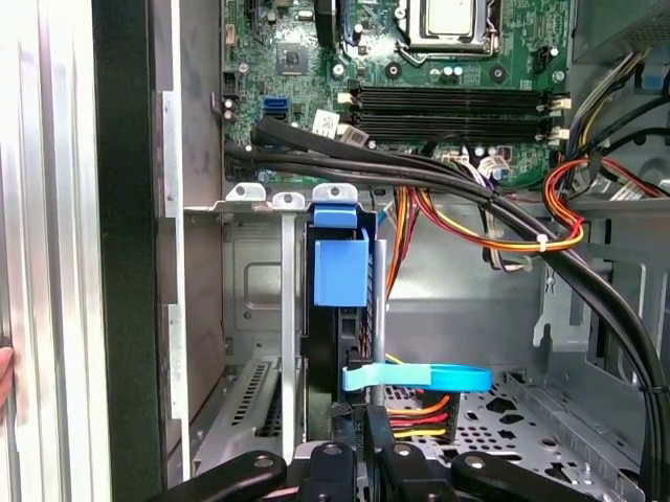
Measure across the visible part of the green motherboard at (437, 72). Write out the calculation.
Real span: about 24.3 cm
Edge pixels: (224, 72), (566, 72)
Span in the image = 566 - 224 = 342 px
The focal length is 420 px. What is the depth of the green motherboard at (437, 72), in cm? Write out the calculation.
Depth = focal length * real span / span in the image = 420 * 24.3 / 342 = 29.8 cm
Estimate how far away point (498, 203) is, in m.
0.24
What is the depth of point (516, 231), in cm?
24.1
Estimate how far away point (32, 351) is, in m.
0.32
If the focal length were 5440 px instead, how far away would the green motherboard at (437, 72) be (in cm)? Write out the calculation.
Depth = focal length * real span / span in the image = 5440 * 24.3 / 342 = 386.5 cm
